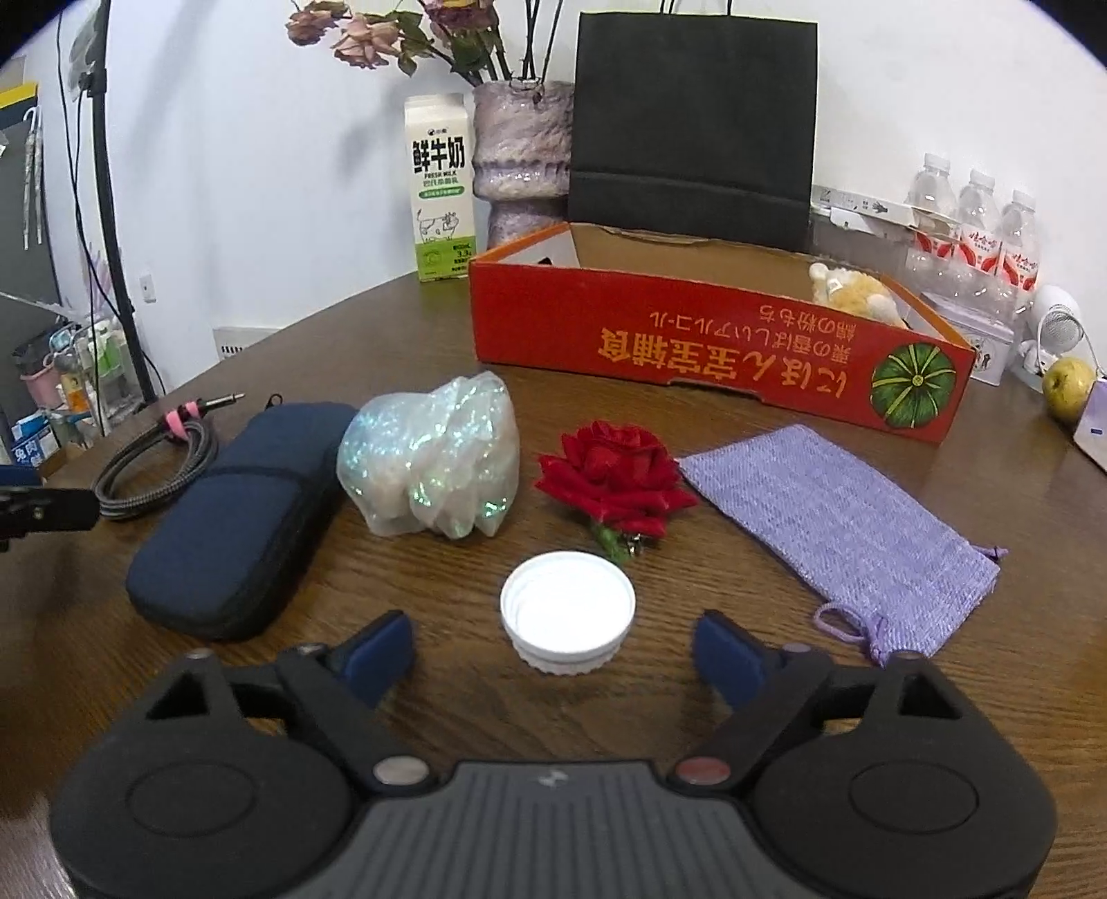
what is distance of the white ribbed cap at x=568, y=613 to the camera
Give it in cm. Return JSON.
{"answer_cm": 15.2}

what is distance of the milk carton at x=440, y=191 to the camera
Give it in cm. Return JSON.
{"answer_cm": 50.0}

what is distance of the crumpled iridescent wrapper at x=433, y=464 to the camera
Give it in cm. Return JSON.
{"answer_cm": 16.7}

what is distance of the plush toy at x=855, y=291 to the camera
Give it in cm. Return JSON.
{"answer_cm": 25.1}

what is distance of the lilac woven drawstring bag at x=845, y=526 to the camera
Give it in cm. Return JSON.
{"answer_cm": 20.0}

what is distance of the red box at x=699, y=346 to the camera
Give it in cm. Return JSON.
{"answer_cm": 28.9}

